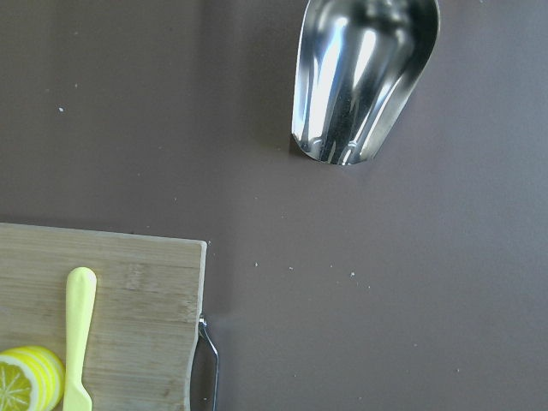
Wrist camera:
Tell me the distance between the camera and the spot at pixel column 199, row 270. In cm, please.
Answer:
Looks like 31.5 centimetres.
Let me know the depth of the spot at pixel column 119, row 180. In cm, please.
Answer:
I'd say 32.8 centimetres.
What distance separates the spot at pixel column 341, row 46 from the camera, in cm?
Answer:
Depth: 29.8 centimetres.
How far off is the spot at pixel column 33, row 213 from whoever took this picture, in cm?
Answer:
I'd say 32.9 centimetres.
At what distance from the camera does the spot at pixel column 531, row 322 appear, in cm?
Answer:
Around 33.1 centimetres.
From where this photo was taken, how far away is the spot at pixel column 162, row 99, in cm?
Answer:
About 32.5 centimetres.
